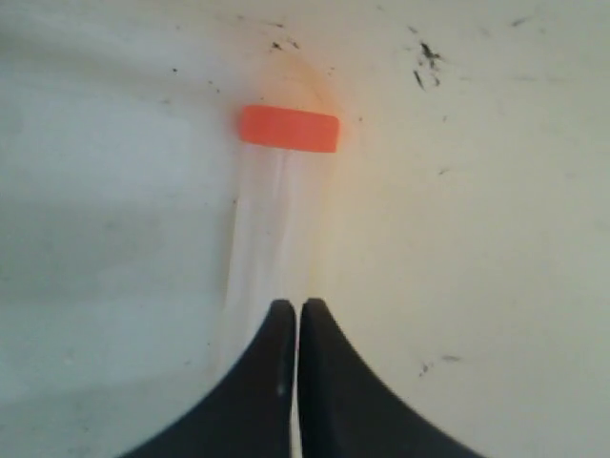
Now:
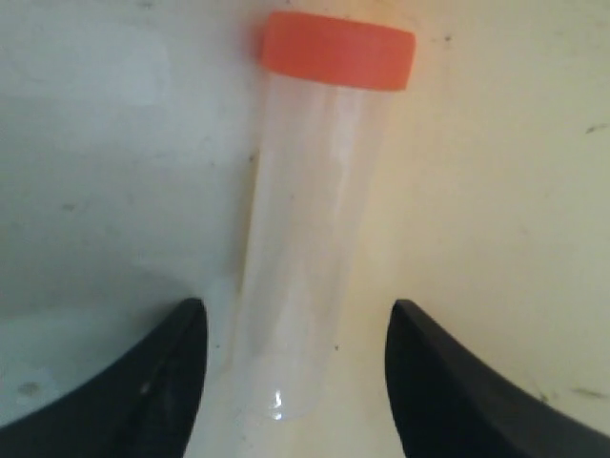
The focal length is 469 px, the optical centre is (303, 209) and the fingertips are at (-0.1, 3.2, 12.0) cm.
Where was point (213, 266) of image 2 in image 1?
[203, 285]
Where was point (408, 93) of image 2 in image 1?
[337, 154]
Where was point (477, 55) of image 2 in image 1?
[377, 128]
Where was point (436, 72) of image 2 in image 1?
[356, 140]
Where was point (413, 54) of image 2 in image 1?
[338, 130]
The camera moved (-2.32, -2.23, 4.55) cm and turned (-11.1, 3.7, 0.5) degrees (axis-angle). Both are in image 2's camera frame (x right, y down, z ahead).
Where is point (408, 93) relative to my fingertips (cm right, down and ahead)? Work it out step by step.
Same point in image 1: (337, 154)
Lens distortion: small
Without the rotation = (337, 154) rotated by (11.1, -3.7, -0.5) degrees = (306, 59)
Parallax in x = 306 - 408 = -102 px
Pixels from centre = 306 - 303 = 3 px
Depth = (focal length * move right - pixels from centre * move ahead) / parallax = (469 * (-2.32) - 3 * 4.55) / (-102) = (-1088.08 - 13.65) / (-102) = -1101.73 / (-102) = 10.8 cm
Right of the camera = (x - centre x) * depth / focal length = (408 - 303) * 10.8 / 469 = 2.4 cm
Down from the camera = (y - centre y) * depth / focal length = (93 - 209) * 10.8 / 469 = -2.7 cm
Offset = (right, down, depth) - fingertips = (2.4, -2.7, 10.8) - (-0.1, 3.2, 12.0) = (2.5, -5.9, -1.2) cm
Between the fingers? no
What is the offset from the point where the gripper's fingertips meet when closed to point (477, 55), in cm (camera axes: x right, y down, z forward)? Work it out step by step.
Same point in image 1: (377, 128)
Lens distortion: small
Without the rotation = (377, 128) rotated by (11.1, -3.7, -0.5) degrees = (348, 30)
Parallax in x = 348 - 477 = -129 px
Pixels from centre = 348 - 303 = 45 px
Depth = (focal length * move right - pixels from centre * move ahead) / parallax = (469 * (-2.32) - 45 * 4.55) / (-129) = (-1088.08 - 204.75) / (-129) = -1292.83 / (-129) = 10.0 cm
Right of the camera = (x - centre x) * depth / focal length = (477 - 303) * 10.0 / 469 = 3.7 cm
Down from the camera = (y - centre y) * depth / focal length = (55 - 209) * 10.0 / 469 = -3.3 cm
Offset = (right, down, depth) - fingertips = (3.7, -3.3, 10.0) - (-0.1, 3.2, 12.0) = (3.8, -6.5, -2.0) cm
Between the fingers? no
